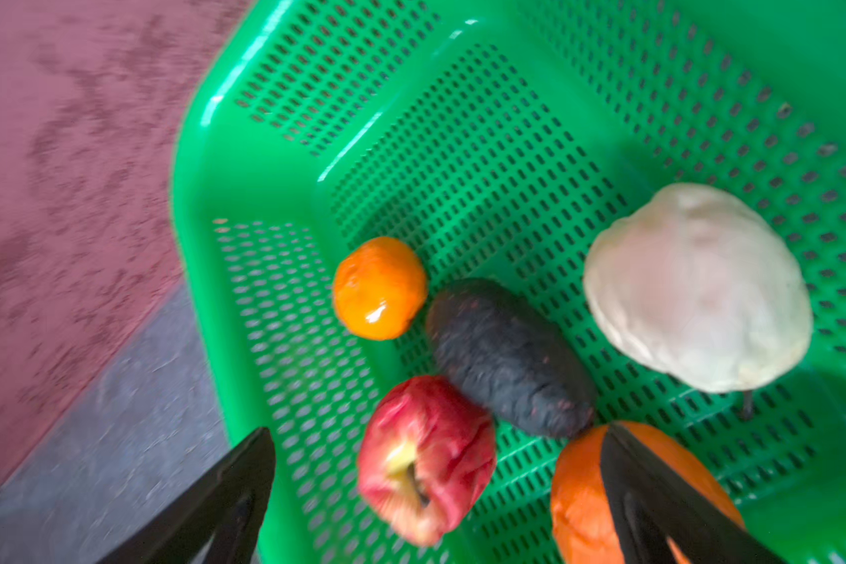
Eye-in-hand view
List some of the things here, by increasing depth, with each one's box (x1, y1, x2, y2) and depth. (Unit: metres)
white round vegetable: [583, 183, 813, 393], 0.110 m
large orange fruit: [551, 422, 744, 564], 0.131 m
red apple: [358, 376, 496, 547], 0.151 m
dark avocado: [426, 279, 596, 438], 0.156 m
large orange fruit: [333, 237, 427, 341], 0.197 m

